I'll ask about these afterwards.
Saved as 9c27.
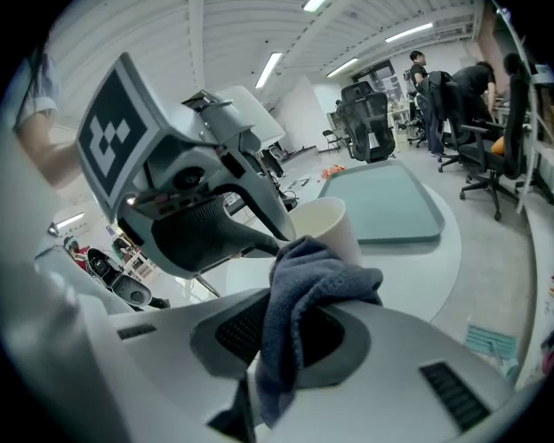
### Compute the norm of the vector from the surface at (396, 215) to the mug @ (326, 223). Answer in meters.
0.145

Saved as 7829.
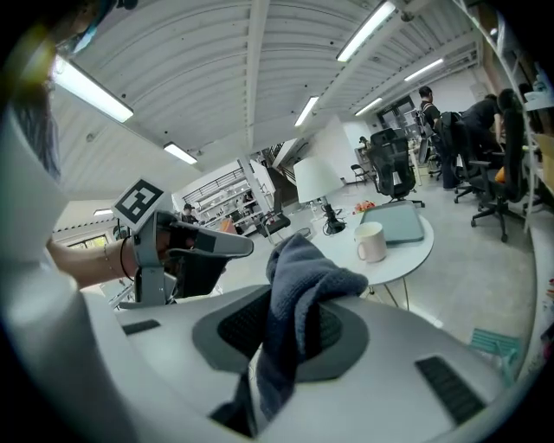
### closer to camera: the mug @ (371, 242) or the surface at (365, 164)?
mug @ (371, 242)

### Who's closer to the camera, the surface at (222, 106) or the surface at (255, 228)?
surface at (222, 106)

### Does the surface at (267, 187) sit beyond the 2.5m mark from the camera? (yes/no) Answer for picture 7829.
Yes

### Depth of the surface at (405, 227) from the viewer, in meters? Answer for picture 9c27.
0.155

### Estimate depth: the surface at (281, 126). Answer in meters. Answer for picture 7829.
3.405

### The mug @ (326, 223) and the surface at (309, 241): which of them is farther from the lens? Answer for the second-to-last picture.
mug @ (326, 223)

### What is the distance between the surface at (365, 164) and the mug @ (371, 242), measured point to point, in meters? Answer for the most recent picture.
4.715

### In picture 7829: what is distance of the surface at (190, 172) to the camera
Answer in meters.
3.418

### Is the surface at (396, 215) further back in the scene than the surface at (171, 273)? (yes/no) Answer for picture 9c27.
Yes

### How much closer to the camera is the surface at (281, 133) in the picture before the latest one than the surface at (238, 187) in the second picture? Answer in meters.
3.800

